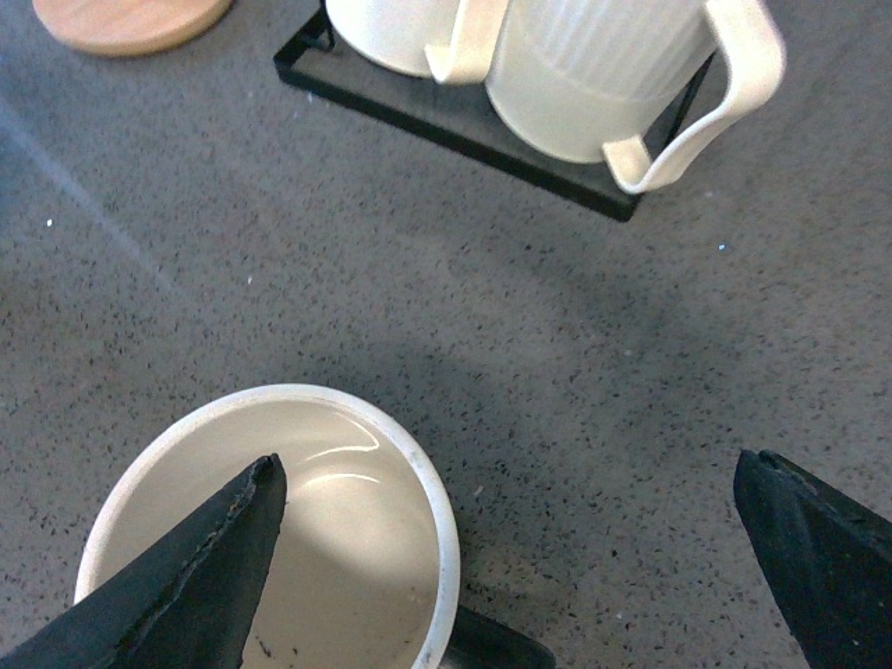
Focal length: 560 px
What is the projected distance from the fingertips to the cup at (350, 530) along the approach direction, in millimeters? Around 81 mm
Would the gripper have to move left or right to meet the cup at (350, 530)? Left
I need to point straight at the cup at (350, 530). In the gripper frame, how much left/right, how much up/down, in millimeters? 47 mm to the left, then 110 mm down
